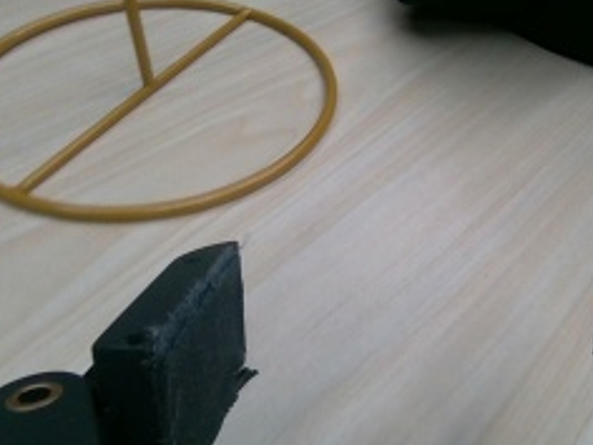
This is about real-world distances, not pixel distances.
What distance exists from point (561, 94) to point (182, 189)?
0.18 meters

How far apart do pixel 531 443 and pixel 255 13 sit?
0.811ft

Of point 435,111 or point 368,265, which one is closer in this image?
point 368,265

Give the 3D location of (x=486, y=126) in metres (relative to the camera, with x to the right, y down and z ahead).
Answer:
(0.086, -0.043, 0.238)

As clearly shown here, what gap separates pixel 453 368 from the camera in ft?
0.53

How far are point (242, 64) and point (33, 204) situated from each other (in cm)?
11.5

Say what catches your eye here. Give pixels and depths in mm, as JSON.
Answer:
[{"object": "stand", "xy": [141, 104], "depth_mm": 250}]

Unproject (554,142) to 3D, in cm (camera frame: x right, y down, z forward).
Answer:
(11.5, -3.6, 23.1)

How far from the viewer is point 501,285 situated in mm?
180

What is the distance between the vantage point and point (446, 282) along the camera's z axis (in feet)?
0.60

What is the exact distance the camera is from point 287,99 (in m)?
0.25

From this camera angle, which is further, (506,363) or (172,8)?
(172,8)

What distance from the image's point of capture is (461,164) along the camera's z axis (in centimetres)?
22.2

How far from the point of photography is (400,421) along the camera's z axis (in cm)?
15.1

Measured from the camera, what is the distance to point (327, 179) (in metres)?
0.22

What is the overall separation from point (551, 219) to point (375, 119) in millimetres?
88

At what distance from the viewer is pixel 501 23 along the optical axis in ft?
0.97

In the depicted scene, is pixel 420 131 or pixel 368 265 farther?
pixel 420 131
